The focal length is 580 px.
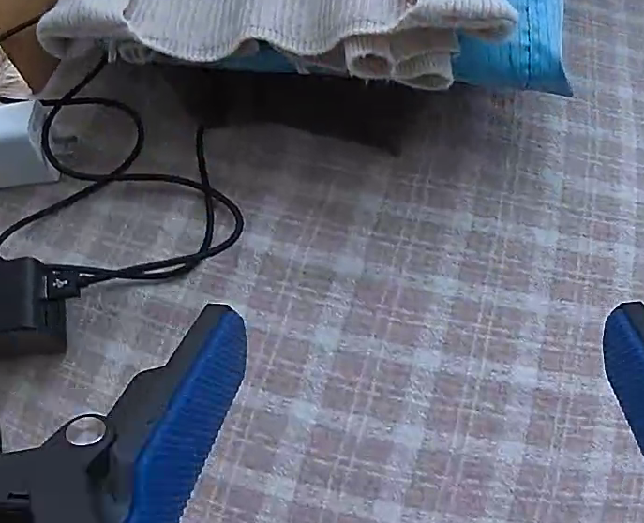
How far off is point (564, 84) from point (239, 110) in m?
0.188

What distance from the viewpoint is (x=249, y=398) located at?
0.899ft

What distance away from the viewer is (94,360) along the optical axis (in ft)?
0.931

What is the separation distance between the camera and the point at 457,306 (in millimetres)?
284

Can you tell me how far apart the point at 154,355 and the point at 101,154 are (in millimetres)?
127

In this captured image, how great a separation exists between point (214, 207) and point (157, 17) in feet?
0.346

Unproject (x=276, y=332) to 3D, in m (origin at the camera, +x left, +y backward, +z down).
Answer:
(0.023, -0.286, 0.035)

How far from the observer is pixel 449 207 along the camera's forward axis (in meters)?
0.304

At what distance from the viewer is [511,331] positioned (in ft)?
0.909

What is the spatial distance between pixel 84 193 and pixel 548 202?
10.46 inches

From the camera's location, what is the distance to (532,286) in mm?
284

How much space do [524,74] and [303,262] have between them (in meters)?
0.148

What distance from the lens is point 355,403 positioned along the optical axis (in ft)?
0.886

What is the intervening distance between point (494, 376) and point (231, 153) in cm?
18.7

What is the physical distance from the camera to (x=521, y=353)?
27.2 cm

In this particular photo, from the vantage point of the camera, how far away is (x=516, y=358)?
0.271m

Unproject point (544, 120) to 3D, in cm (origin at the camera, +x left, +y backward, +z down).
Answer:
(-13.4, -32.3, -8.4)

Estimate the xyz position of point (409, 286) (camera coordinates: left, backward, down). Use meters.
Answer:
(-0.043, -0.290, 0.013)
